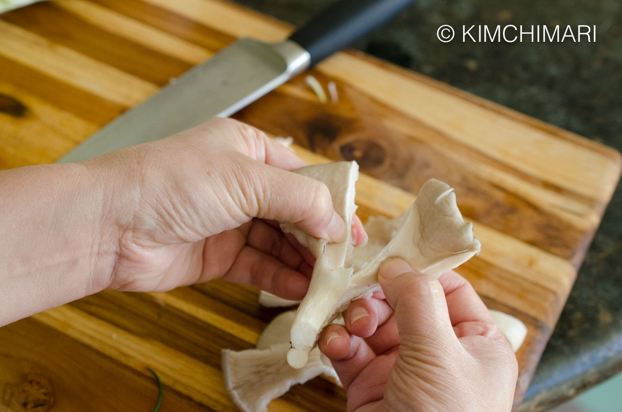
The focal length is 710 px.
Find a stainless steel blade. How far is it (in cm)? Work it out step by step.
Position in the image: (201, 94)
Opposite edges: (57, 162), (302, 48)
Apparent span = sqrt((302 - 57)^2 + (162 - 48)^2) = 270 px
Real span ≈ 15.2 cm
Distance = focal length * real span / apparent span = 710 * 15.2 / 270 = 40.0 cm
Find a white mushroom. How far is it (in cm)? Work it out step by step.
Position in the image: (326, 260)
Opposite edges: (303, 365), (342, 162)
Apparent span = sqrt((342 - 303)^2 + (365 - 162)^2) = 207 px
Real span ≈ 9.0 cm
Distance = focal length * real span / apparent span = 710 * 9.0 / 207 = 30.9 cm
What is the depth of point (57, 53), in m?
0.421
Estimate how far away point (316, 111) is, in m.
0.417
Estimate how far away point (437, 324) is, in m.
0.267
